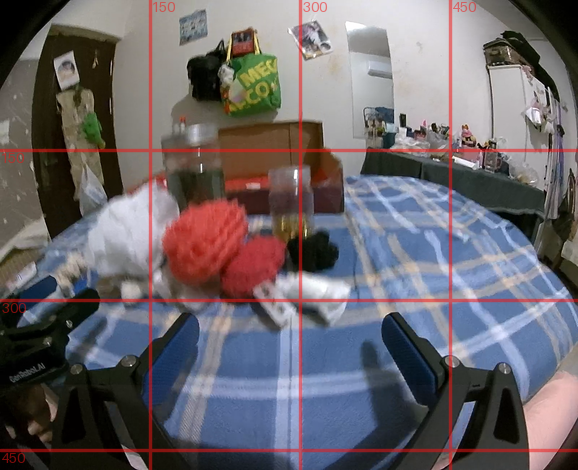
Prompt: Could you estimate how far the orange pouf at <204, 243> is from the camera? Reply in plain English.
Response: Relative to the camera, the orange pouf at <204, 243> sits at a depth of 5.1 in.

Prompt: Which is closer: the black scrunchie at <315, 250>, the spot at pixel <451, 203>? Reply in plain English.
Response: The nearer to the camera, of the black scrunchie at <315, 250> and the spot at pixel <451, 203>, is the black scrunchie at <315, 250>.

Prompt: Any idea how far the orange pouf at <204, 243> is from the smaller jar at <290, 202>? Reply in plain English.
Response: The orange pouf at <204, 243> and the smaller jar at <290, 202> are 3.8 in apart.

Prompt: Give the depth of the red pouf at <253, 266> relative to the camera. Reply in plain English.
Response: The red pouf at <253, 266> appears at a camera distance of 6.1 in.

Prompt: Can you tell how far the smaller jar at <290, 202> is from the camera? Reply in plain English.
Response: The camera sees the smaller jar at <290, 202> at a depth of 7.8 in.

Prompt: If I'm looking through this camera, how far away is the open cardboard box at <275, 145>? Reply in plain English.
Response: The distance from the camera to the open cardboard box at <275, 145> comes out to 19.1 in.

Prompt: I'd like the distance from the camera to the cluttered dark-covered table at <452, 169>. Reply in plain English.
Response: The scene depth at the cluttered dark-covered table at <452, 169> is 26.6 in.

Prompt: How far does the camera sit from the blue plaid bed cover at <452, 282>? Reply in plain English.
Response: The distance between the lens and the blue plaid bed cover at <452, 282> is 6.0 in.

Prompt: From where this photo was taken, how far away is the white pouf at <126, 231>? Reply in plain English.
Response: The z-distance from the camera to the white pouf at <126, 231> is 5.3 in.

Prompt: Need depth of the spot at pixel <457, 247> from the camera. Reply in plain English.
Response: The z-distance from the camera to the spot at pixel <457, 247> is 7.7 in.

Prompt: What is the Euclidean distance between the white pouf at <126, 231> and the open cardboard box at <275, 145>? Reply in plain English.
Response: Taking depth into account, the white pouf at <126, 231> and the open cardboard box at <275, 145> are 17.0 in apart.

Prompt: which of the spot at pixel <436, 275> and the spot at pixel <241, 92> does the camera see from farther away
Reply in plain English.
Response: From the camera's viewpoint, the farther of the spot at pixel <436, 275> and the spot at pixel <241, 92> is the spot at pixel <241, 92>.

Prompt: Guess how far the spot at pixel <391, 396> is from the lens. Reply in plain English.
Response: Looking through the camera, the spot at pixel <391, 396> is about 3.3 in away.

